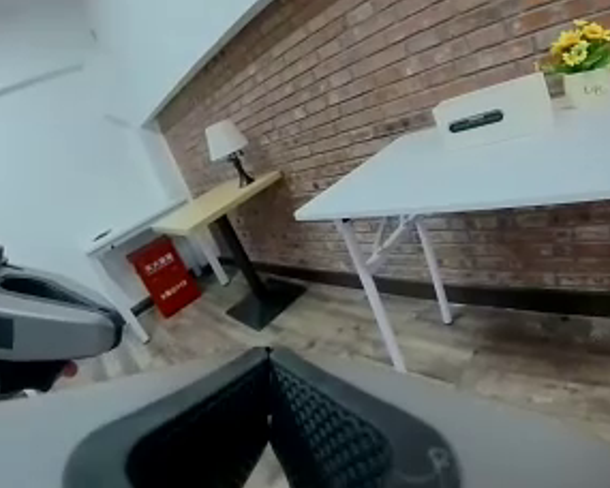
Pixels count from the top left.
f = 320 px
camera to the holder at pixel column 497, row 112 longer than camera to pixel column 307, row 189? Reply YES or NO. NO.
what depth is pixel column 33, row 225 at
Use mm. 1903 mm or so.
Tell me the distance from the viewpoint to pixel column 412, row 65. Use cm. It's about 93.4 cm away.
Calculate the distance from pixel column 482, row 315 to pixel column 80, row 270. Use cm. That's roughly 255.0 cm.
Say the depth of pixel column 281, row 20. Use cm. Pixel column 281, row 20 sits about 113.9 cm away.
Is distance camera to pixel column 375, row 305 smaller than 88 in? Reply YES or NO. YES.
